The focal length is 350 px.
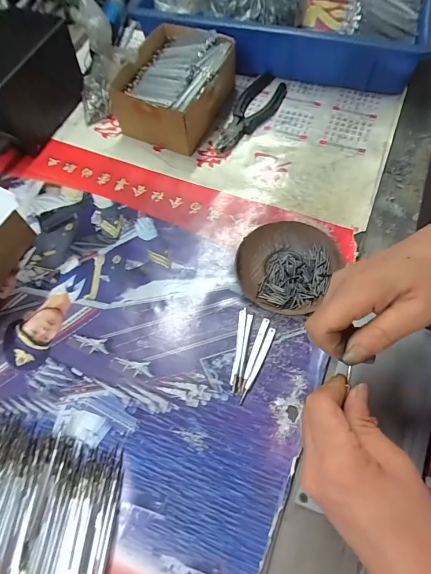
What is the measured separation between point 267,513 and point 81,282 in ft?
1.003

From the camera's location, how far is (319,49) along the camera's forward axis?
474mm

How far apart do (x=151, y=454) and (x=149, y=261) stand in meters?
0.210

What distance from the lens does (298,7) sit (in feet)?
1.753

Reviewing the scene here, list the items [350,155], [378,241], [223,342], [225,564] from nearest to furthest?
[225,564] → [223,342] → [378,241] → [350,155]

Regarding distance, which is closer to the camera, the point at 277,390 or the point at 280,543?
the point at 280,543

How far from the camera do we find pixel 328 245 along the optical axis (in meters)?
0.403

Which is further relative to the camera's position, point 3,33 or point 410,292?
point 3,33

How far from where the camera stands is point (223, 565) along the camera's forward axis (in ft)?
0.965

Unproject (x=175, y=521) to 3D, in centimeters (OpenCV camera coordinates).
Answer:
(-3.5, 20.9, 31.0)

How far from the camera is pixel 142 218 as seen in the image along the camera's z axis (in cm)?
44.6

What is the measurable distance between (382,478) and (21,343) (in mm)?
363

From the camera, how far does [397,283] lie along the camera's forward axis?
233mm

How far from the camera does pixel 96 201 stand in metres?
0.460

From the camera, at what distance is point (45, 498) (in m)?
0.306

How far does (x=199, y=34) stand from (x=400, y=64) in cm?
27.1

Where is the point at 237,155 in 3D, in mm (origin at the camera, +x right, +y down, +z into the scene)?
(31, -181, 478)

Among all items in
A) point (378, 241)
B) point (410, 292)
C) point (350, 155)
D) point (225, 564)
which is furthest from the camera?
point (350, 155)

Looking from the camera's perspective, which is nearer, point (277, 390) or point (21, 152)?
point (277, 390)

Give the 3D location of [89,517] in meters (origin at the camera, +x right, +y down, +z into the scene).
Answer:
(-0.110, 0.201, 0.304)

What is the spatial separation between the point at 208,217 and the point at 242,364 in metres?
0.191

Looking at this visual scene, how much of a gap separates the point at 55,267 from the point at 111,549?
0.297 m

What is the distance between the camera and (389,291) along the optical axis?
234 mm
